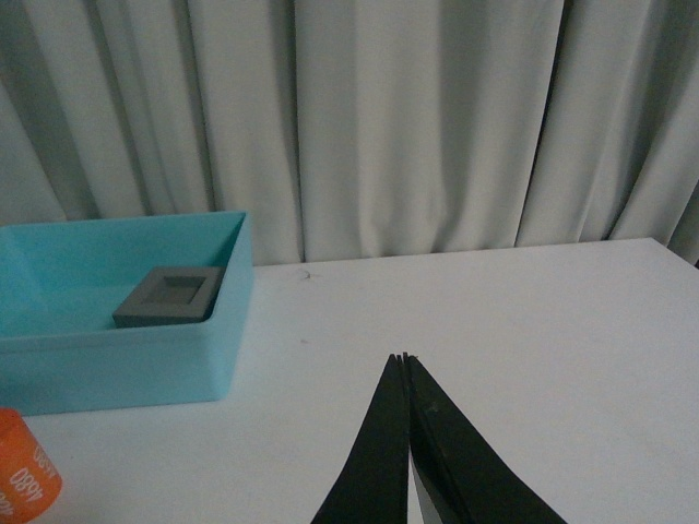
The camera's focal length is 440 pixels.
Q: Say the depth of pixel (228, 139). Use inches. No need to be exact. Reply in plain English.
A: Pixel (228, 139) sits 21 in from the camera.
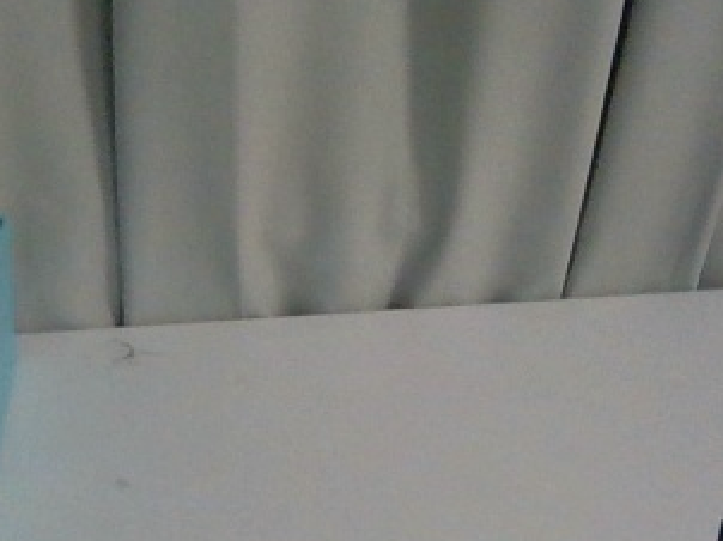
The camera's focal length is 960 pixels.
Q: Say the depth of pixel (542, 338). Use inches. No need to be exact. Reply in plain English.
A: Pixel (542, 338) sits 27 in from the camera.
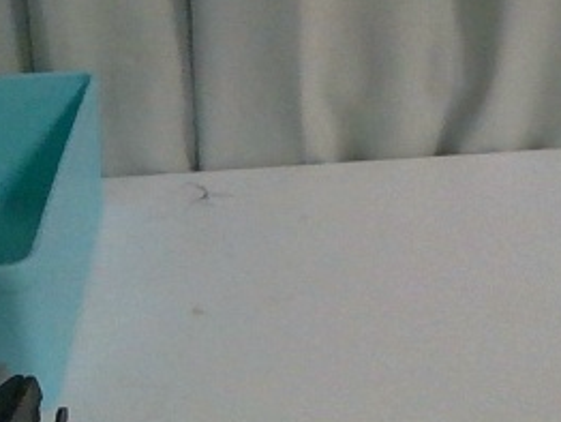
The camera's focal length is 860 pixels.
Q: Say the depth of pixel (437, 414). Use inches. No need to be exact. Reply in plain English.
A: Pixel (437, 414) sits 18 in from the camera.
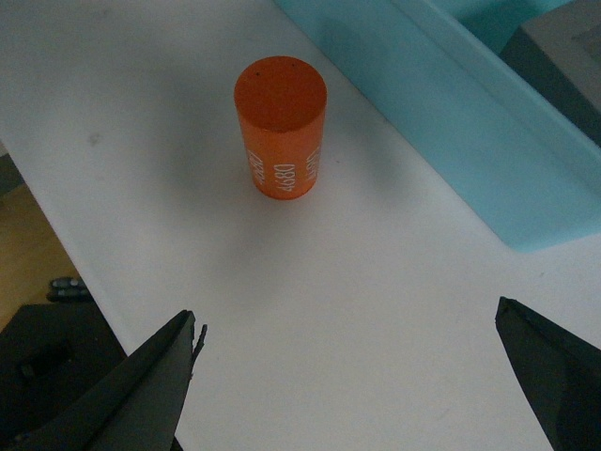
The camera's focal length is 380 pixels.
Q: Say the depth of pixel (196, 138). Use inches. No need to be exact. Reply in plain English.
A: Pixel (196, 138) sits 10 in from the camera.
